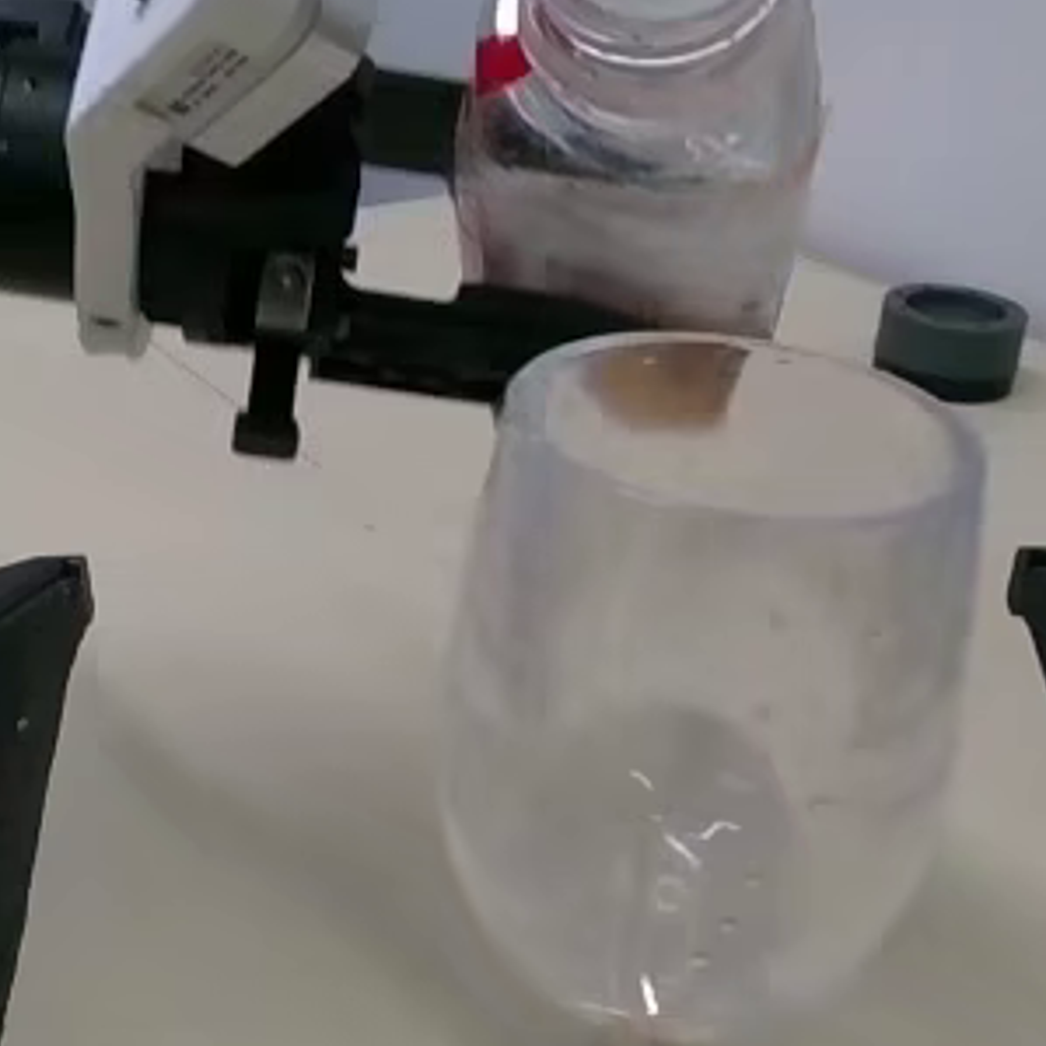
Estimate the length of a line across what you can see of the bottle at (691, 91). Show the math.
Physical size ≈ 6.2 cm
Edges: (477, 46), (819, 119)
Size in the image = √((819 - 477)² + (119 - 46)²) = 350 px
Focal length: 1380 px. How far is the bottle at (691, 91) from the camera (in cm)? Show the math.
Depth = focal length × physical size / size in the image = 1380 × 6.2 / 350 = 24.4 cm
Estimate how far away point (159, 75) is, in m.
0.214
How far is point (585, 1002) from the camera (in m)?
0.196
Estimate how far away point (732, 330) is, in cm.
26.7
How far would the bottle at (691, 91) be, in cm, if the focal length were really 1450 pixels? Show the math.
Depth = focal length × physical size / size in the image = 1450 × 6.2 / 350 = 25.7 cm
